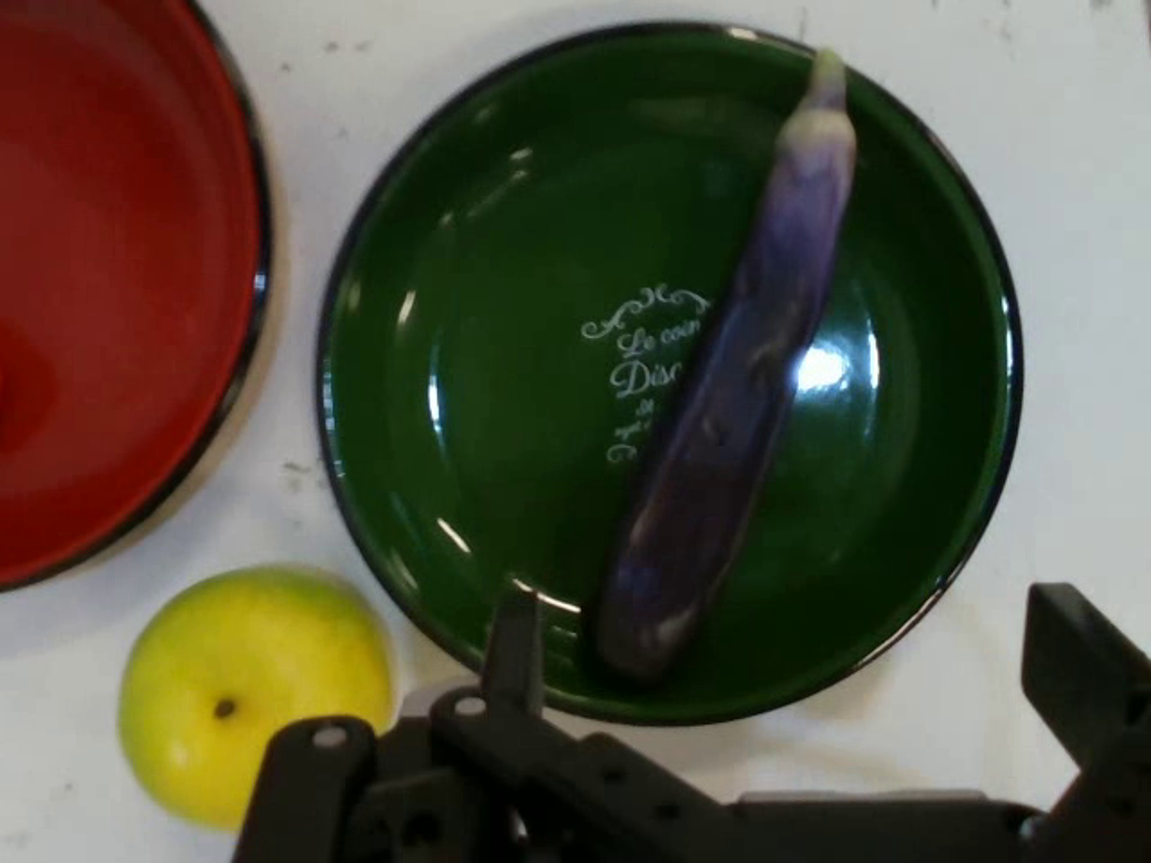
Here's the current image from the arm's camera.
The width of the purple eggplant is 0.033m.
Of the yellow-green round fruit and the red plate at pixel (x=108, y=270), the shallower in depth is the yellow-green round fruit.
In camera coordinates, the green plate at pixel (x=488, y=378) has a depth of 0.383m.
The purple eggplant sits 0.338m from the camera.
Along its longest axis, the purple eggplant measures 0.197m.
